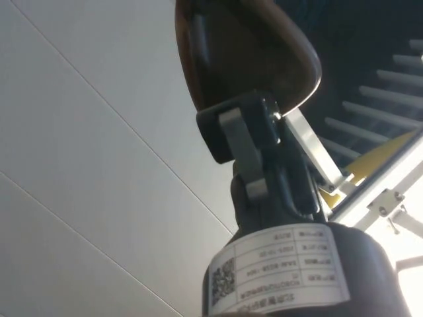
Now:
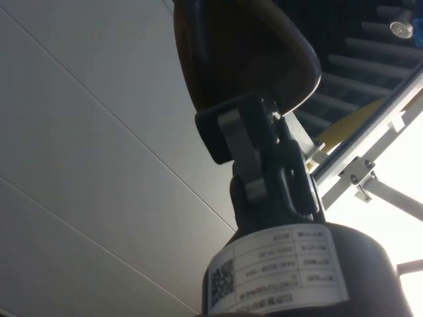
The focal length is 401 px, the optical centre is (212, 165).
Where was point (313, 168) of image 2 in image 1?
[341, 198]
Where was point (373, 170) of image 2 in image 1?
[402, 203]
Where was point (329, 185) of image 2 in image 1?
[356, 217]
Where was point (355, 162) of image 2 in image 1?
[384, 194]
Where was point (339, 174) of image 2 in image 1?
[367, 206]
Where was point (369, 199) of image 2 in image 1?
[399, 232]
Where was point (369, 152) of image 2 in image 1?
[400, 185]
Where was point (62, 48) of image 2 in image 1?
[96, 71]
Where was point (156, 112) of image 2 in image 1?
[182, 135]
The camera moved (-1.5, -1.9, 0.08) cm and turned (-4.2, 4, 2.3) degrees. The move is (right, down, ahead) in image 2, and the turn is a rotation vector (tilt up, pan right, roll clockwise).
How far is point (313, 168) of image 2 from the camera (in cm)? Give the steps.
Same point in image 1: (341, 198)
Lens distortion: small
Without the rotation = (341, 198) rotated by (4.2, -4, -2.3) degrees = (311, 164)
Disparity in y = 164 - 168 = -4 px, too small to triangulate
Depth ≈ 220.7 cm
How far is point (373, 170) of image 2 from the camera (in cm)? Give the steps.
Same point in image 1: (402, 203)
Lens distortion: small
Without the rotation = (402, 203) rotated by (4.2, -4, -2.3) degrees = (369, 166)
Disparity in x = 369 - 373 = -4 px, too small to triangulate
Depth ≈ 184.1 cm
